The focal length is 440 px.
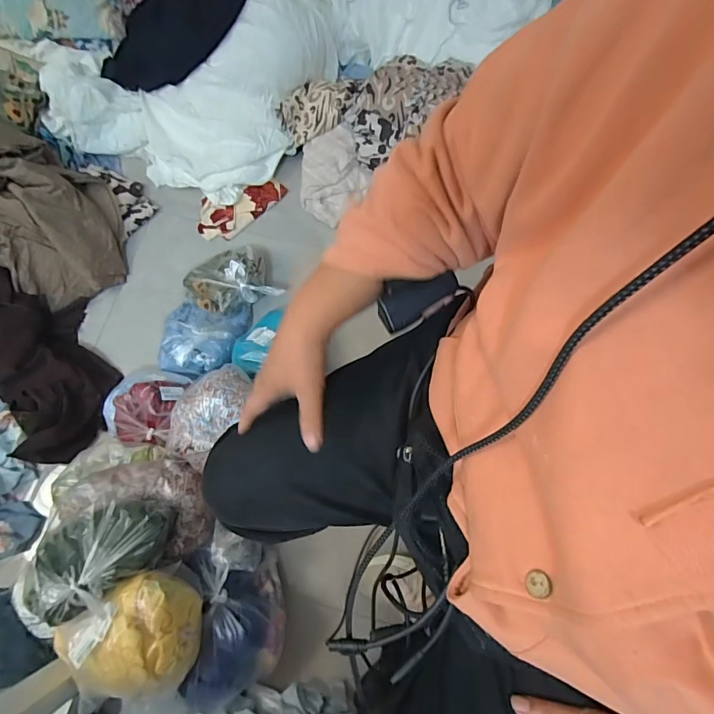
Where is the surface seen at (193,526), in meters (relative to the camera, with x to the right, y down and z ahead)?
(-0.298, 0.305, 0.776)

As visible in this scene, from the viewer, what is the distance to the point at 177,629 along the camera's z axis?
25.89 inches

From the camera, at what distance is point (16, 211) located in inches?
35.60

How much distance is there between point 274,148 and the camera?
3.576ft

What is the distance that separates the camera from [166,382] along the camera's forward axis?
86.8cm

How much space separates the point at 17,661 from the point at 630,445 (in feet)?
3.22

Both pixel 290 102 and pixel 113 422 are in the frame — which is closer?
pixel 113 422

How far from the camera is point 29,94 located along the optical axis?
1.05m

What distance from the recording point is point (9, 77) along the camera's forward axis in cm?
105.6

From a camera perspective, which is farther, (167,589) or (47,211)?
(47,211)

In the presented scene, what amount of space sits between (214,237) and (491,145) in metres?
0.92

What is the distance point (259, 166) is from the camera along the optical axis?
108.7cm

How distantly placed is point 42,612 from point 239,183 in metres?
0.94

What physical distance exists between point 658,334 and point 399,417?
26.1 cm

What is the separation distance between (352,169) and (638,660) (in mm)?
1100

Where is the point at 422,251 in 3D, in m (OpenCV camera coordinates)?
(0.051, -0.085, 0.354)

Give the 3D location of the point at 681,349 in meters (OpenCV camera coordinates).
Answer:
(0.143, -0.004, 0.202)

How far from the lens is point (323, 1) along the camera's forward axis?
113.7cm

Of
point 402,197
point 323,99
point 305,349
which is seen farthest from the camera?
point 323,99

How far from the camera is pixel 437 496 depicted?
1.121 ft

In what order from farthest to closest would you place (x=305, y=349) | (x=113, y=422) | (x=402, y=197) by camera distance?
(x=113, y=422) > (x=305, y=349) > (x=402, y=197)

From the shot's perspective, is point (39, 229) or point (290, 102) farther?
point (290, 102)

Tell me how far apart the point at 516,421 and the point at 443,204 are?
17.1cm
